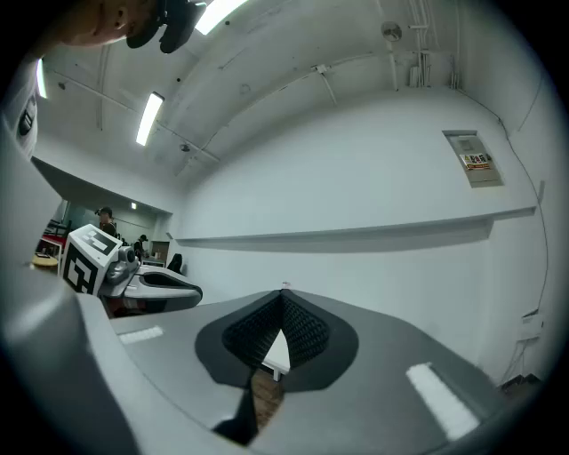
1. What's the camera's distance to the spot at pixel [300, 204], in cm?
The spot at pixel [300, 204] lies at roughly 106.3 cm from the camera.
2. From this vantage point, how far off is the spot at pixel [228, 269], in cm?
In camera coordinates, the spot at pixel [228, 269] has a depth of 152.6 cm.
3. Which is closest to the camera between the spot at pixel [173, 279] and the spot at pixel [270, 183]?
Looking at the spot at pixel [173, 279] and the spot at pixel [270, 183], the camera sits closer to the spot at pixel [173, 279].
